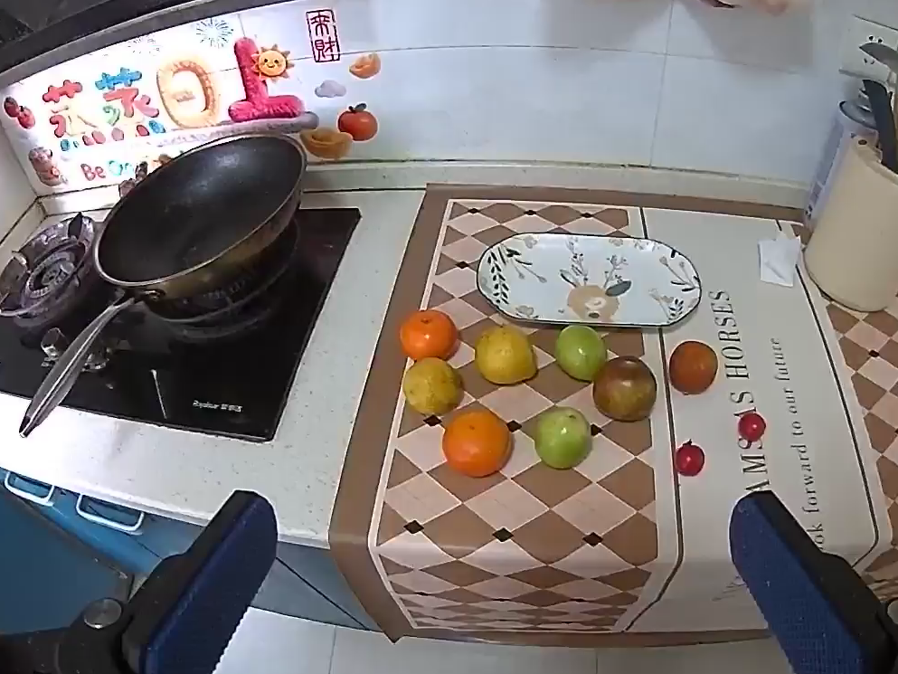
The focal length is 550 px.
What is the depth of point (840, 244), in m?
0.635
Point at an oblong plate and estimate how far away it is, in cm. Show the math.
Position in the image: (669, 270)
Edge pixels: (476, 275), (699, 285)
Apparent size = √((699 − 476)² + (285 − 275)²) = 223 px
Real size ≈ 27.9 cm
Distance from the camera = focal length × real size / apparent size = 550 × 27.9 / 223 = 68.8 cm
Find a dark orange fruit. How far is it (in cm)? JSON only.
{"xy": [694, 367], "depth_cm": 55.8}
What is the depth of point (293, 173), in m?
0.637
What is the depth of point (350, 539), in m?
0.466
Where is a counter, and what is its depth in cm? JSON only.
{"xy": [353, 370], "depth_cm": 60.1}
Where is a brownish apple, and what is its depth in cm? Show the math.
Position in the image: (624, 388)
Edge pixels: (625, 356), (625, 422)
Apparent size = 422 − 356 = 66 px
Real size ≈ 6.6 cm
Distance from the camera = focal length × real size / apparent size = 550 × 6.6 / 66 = 55.0 cm
